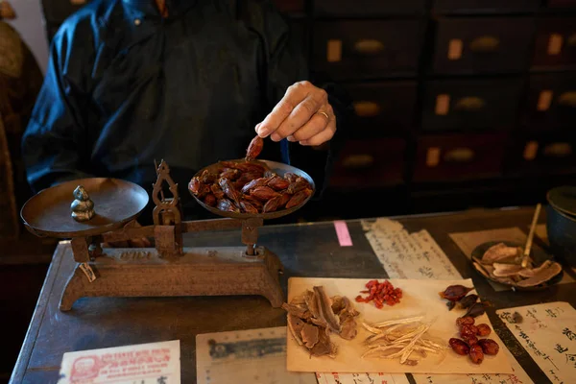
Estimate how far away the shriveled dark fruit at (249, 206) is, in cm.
104.6
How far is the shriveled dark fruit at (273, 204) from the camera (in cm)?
103.7
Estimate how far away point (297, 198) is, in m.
1.056
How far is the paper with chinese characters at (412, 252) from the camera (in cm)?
138.0
